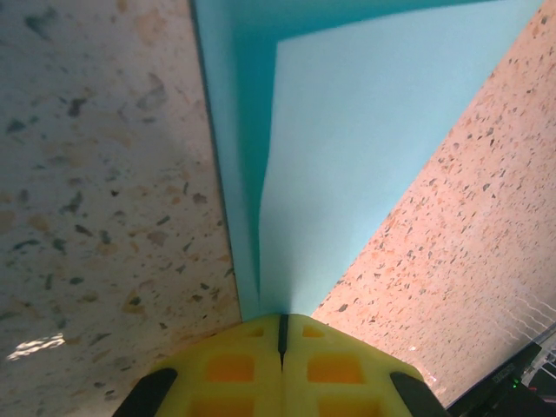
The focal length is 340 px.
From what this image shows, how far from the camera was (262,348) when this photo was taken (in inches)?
2.76

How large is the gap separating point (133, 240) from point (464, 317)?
7.87 inches

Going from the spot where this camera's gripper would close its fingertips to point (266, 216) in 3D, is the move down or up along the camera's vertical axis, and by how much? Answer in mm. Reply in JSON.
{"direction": "up", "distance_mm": 32}

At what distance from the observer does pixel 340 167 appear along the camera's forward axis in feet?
0.251

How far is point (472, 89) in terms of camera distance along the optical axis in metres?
0.091

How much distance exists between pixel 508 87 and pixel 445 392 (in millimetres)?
259

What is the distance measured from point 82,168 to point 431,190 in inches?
3.72

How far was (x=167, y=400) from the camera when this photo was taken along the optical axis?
0.054 m

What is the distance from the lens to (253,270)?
0.077 m

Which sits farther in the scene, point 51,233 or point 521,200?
point 521,200

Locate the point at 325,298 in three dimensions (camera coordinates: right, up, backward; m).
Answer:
(0.014, -0.027, -0.101)

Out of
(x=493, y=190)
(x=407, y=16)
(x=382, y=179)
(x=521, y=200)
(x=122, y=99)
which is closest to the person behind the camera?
(x=122, y=99)

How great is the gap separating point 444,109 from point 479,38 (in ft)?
0.060

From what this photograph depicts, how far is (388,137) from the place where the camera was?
81mm

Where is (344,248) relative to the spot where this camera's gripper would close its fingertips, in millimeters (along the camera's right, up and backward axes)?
(17, 23, 0)

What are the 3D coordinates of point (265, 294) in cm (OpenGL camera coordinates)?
(-0.3, -2.1, -8.3)

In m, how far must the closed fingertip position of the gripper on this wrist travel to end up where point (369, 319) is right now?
0.046

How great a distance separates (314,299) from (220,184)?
5.1 cm

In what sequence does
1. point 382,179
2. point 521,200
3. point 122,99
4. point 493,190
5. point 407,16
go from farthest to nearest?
point 521,200, point 493,190, point 382,179, point 407,16, point 122,99

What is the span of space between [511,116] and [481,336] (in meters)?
0.197

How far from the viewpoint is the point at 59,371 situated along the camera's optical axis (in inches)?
2.45

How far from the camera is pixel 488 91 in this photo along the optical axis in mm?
96

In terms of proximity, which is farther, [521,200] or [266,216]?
[521,200]

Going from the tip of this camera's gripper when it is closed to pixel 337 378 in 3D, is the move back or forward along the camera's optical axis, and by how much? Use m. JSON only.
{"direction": "back", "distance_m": 0.025}

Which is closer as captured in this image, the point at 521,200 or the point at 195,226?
the point at 195,226

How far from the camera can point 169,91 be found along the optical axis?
4.9 centimetres

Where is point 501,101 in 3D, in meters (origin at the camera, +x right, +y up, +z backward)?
(0.068, 0.033, -0.102)
